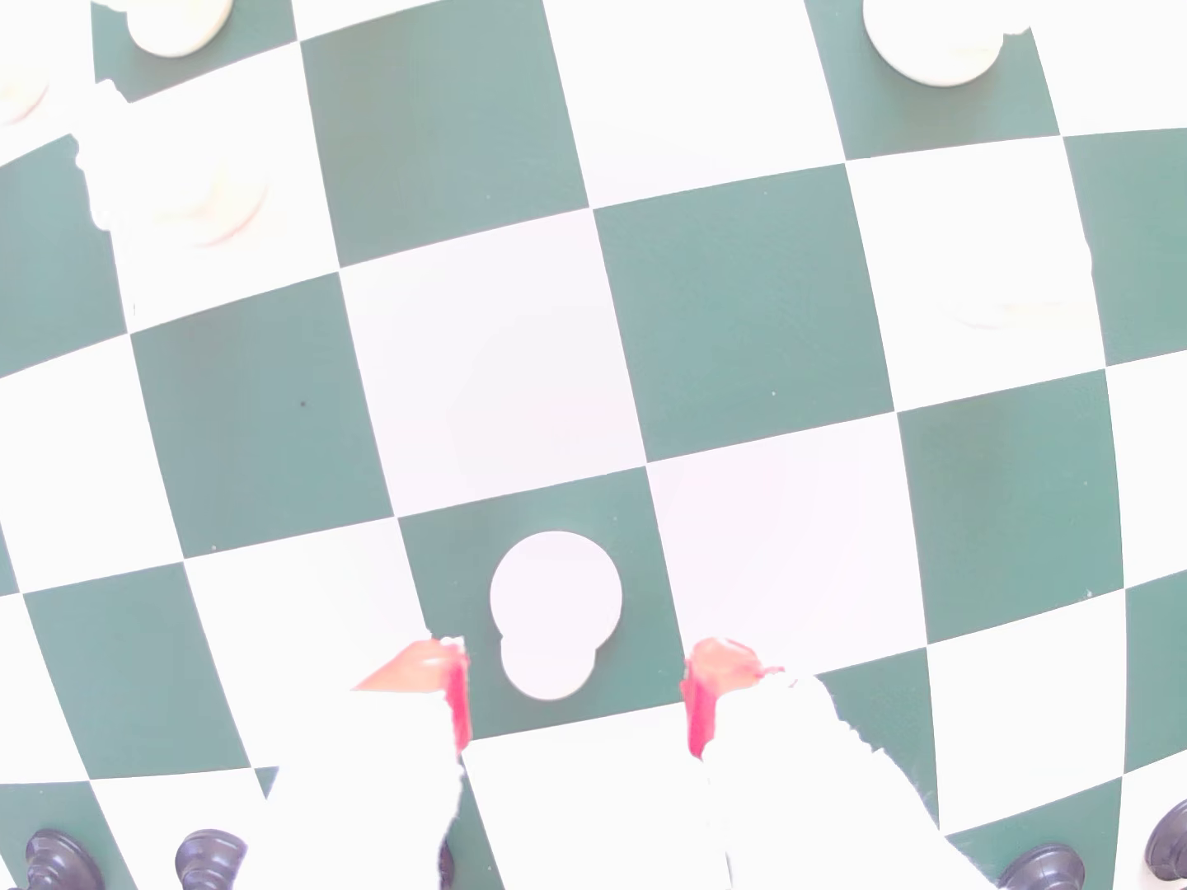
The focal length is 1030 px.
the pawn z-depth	6 in
